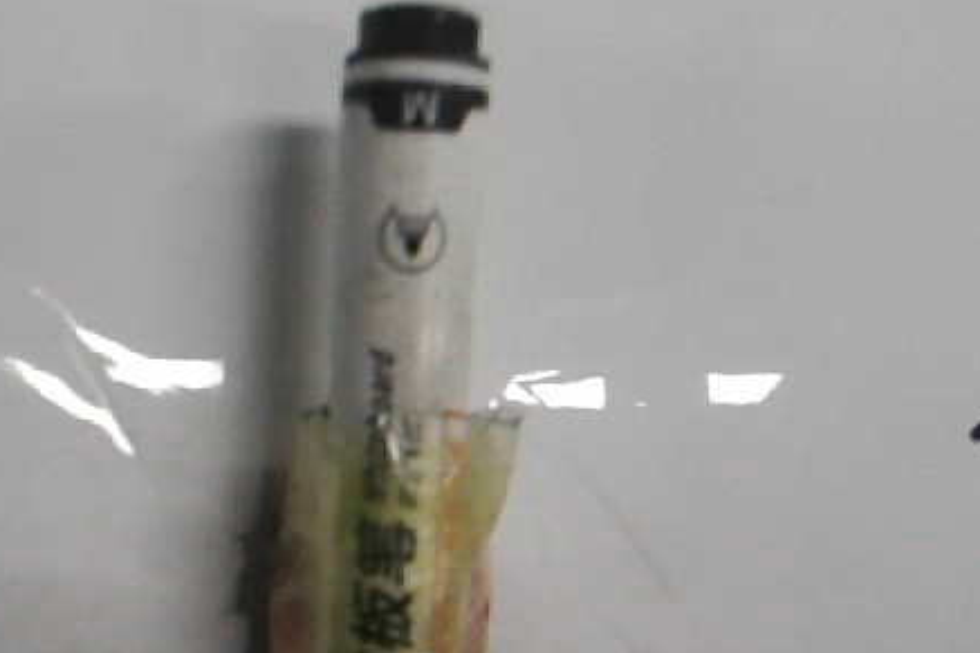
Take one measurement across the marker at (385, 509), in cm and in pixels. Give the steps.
True size ≈ 1.3 cm
Opposite edges: (338, 508), (461, 513)
Size in pixels = √((461 - 338)² + (513 - 508)²) = 123 px
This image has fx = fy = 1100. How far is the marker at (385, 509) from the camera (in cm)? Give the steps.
Depth = focal length × true size / size in pixels = 1100 × 1.3 / 123 = 11.6 cm
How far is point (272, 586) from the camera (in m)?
0.132
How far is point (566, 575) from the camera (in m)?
0.162
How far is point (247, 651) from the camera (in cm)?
14.1
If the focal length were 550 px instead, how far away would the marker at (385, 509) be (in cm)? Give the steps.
Depth = focal length × true size / size in pixels = 550 × 1.3 / 123 = 5.8 cm
